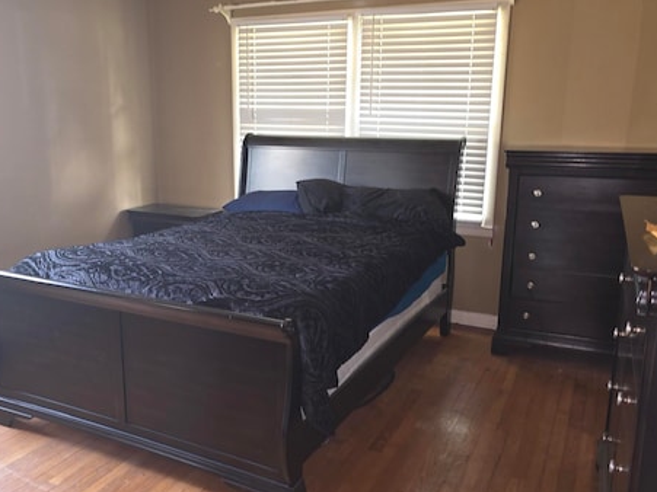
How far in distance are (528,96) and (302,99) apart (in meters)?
1.55

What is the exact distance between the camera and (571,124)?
12.8 feet

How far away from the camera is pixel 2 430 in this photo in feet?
8.95

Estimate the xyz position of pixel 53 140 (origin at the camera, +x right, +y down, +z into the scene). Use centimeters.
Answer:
(-185, -71, 415)

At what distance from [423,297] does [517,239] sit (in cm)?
64

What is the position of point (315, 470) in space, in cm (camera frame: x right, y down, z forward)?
(-5, 90, 251)

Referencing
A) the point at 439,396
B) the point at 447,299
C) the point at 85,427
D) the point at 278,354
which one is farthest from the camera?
the point at 447,299

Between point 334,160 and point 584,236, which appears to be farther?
point 334,160

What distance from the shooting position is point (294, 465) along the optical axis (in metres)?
2.17

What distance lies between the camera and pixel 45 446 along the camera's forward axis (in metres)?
2.60

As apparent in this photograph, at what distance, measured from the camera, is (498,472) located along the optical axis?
2.55 m

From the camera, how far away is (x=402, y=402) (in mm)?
3135

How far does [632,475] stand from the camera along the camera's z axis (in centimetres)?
134

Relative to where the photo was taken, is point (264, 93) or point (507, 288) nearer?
point (507, 288)

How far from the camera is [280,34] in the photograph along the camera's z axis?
15.0 ft

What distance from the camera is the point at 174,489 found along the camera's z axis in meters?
2.35

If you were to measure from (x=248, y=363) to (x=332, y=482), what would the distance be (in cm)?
66

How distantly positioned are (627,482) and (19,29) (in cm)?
399

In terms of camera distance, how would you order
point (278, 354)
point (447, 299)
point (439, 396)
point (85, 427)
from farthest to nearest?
point (447, 299) → point (439, 396) → point (85, 427) → point (278, 354)

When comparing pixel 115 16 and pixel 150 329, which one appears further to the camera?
pixel 115 16

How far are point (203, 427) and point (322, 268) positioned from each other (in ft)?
2.71

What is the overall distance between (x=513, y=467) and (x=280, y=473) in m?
1.02

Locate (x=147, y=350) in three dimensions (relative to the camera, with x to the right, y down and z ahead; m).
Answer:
(-0.68, 0.39, 2.33)
